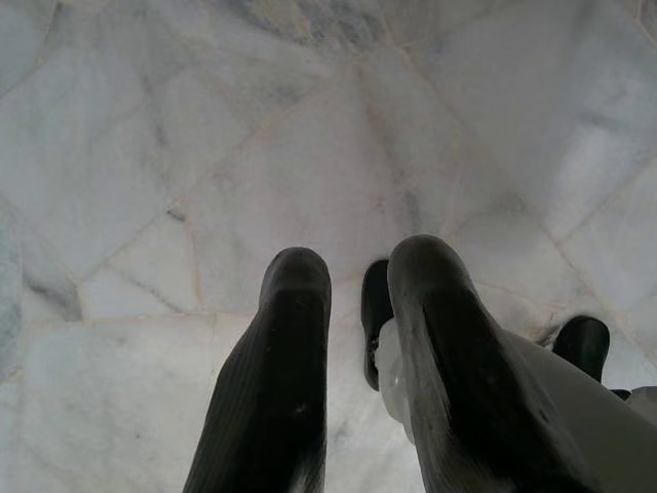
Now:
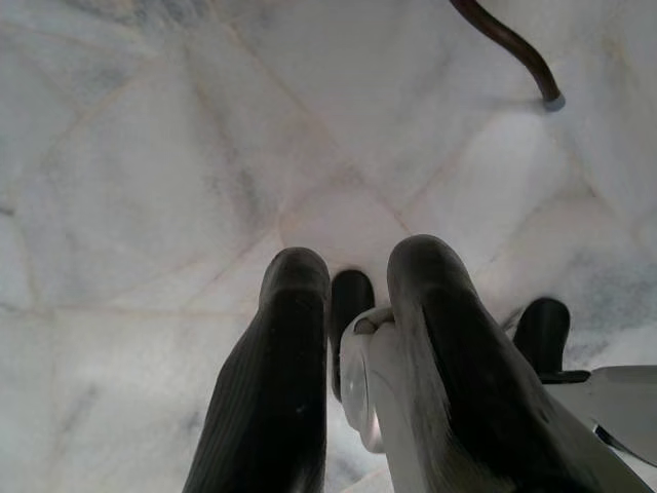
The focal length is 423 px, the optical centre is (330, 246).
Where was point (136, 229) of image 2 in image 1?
[299, 242]
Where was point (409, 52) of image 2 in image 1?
[580, 84]
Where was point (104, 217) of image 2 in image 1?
[270, 228]
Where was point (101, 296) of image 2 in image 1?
hidden
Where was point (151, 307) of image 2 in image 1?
hidden
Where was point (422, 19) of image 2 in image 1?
[597, 50]
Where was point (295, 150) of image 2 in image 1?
[460, 175]
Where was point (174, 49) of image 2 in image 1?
[347, 70]
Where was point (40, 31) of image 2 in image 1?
[222, 48]
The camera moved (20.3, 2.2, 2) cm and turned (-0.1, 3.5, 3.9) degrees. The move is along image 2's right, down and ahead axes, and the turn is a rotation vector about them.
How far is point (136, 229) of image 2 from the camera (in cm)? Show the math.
In image 1: (299, 242)
Lens distortion: small
With the camera's turn undone = (299, 242) rotated by (0.1, -3.5, -3.9) degrees = (273, 244)
Shift in x = 273 − 136 = 137 px
Pixels from centre = 273 − 330 = -57 px
Depth = (focal length × move right − pixels from centre × move ahead) ÷ shift = (423 × 20.3 − (-57) × 2) ÷ 137 = (8586.9 − (-114)) ÷ 137 = 8700.9 ÷ 137 = 63.5 cm
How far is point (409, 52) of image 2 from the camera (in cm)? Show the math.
In image 1: (580, 84)
Lens distortion: small
With the camera's turn undone = (580, 84) rotated by (0.1, -3.5, -3.9) degrees = (535, 73)
Shift in x = 535 − 409 = 126 px
Pixels from centre = 535 − 330 = 205 px
Depth = (focal length × move right − pixels from centre × move ahead) ÷ shift = (423 × 20.3 − 205 × 2) ÷ 126 = (8586.9 − 410) ÷ 126 = 8176.9 ÷ 126 = 64.9 cm
